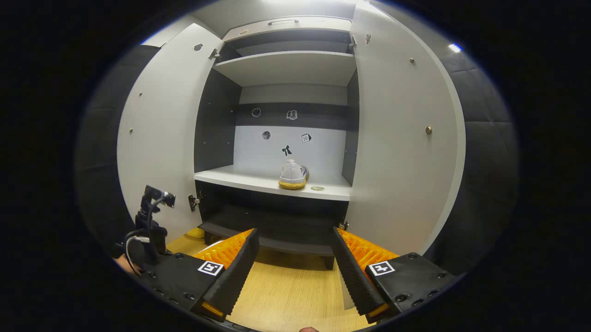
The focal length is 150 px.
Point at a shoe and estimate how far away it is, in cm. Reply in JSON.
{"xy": [294, 172], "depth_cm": 35.2}
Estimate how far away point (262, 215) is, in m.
0.54
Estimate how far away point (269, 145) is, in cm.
62.0
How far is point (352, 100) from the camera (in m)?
0.44
